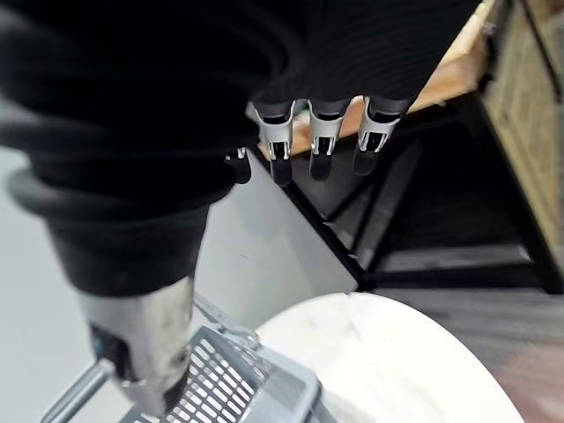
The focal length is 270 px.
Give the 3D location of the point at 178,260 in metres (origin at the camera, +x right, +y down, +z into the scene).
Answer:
(-0.024, 0.010, 0.067)

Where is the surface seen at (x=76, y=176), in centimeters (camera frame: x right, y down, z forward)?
(-3.8, -0.9, 5.0)

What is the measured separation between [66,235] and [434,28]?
0.303 feet

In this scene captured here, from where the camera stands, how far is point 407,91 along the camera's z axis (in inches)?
3.46

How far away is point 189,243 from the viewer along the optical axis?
0.218 feet

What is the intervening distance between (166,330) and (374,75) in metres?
0.094

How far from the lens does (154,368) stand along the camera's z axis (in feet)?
0.247

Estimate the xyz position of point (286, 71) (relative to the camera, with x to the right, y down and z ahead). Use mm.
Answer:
(3, -39, 69)

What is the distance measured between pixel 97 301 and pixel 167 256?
2.1 centimetres

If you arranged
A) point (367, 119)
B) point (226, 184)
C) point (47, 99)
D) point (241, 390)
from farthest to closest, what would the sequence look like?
point (241, 390) → point (367, 119) → point (226, 184) → point (47, 99)

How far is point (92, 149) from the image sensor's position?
47 millimetres

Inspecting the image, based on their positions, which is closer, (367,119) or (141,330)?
(141,330)

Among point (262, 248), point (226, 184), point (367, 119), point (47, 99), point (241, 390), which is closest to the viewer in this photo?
point (47, 99)

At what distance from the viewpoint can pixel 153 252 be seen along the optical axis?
0.062 metres

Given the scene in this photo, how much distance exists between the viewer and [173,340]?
0.076 meters

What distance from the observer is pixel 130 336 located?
7.0 cm

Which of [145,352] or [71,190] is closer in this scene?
[71,190]

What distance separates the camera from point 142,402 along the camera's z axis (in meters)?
0.079

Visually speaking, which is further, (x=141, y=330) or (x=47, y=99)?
(x=141, y=330)

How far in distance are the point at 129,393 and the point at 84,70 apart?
8.3 centimetres

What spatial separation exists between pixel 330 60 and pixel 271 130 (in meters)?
0.092

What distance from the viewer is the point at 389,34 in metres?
0.060
